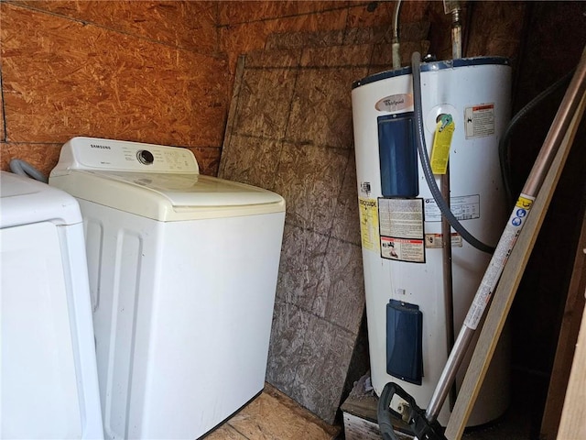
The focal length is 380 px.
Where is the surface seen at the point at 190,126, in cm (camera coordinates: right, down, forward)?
(-53, -49, 198)

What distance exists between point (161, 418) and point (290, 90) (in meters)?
1.46

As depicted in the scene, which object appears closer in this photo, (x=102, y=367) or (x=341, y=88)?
(x=102, y=367)

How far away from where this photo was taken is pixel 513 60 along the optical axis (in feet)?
4.49

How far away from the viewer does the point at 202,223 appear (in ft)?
3.99

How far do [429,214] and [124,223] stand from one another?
93 centimetres

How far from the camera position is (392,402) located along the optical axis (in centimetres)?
131

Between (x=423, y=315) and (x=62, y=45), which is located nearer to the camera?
(x=423, y=315)

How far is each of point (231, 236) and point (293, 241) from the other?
1.55 ft

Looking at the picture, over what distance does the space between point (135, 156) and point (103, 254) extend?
1.69ft

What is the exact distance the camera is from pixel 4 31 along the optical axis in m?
1.31

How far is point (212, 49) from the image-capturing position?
6.73ft

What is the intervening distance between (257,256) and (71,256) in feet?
2.22

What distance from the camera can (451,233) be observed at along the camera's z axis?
3.68ft

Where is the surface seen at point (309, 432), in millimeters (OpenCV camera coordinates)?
(64, 841, 1499)

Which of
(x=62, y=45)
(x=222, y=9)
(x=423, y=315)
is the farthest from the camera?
(x=222, y=9)

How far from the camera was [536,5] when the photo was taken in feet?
4.51

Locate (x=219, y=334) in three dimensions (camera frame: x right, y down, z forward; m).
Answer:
(-0.27, 0.42, 1.40)

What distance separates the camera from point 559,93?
4.52 feet

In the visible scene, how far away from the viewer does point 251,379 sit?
163cm

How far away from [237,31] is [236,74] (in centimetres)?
23

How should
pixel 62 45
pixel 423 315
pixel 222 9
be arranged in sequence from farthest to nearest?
1. pixel 222 9
2. pixel 62 45
3. pixel 423 315

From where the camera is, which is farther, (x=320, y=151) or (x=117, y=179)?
(x=320, y=151)
